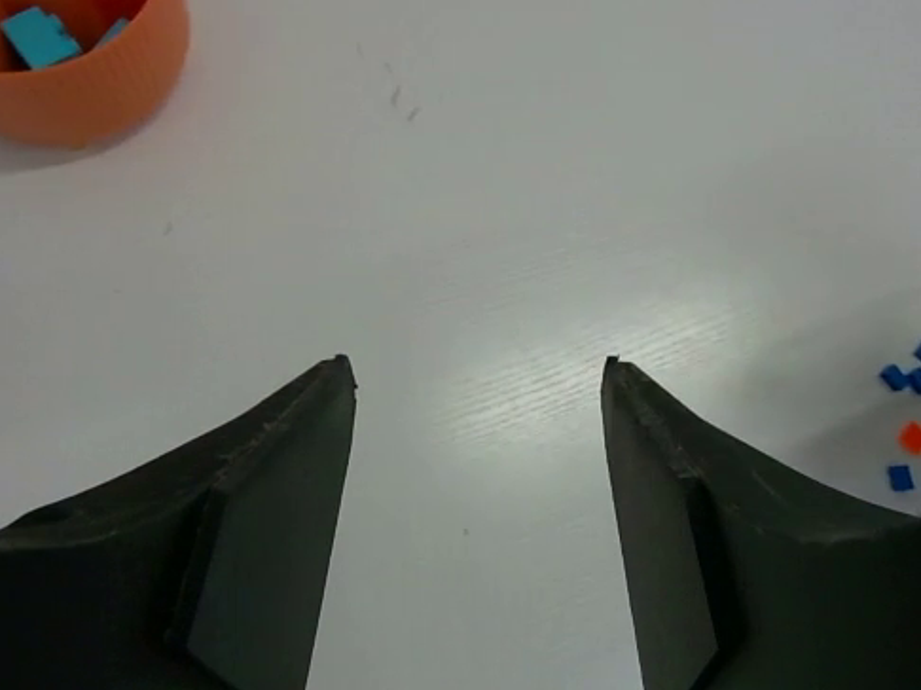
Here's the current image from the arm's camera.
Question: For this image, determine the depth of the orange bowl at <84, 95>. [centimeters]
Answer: around 37.8 cm

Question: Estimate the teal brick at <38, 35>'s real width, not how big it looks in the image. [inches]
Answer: around 1.0 in

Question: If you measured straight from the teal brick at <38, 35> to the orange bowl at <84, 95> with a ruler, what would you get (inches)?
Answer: around 1.4 in

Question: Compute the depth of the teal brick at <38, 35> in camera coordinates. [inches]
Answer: around 14.0 in

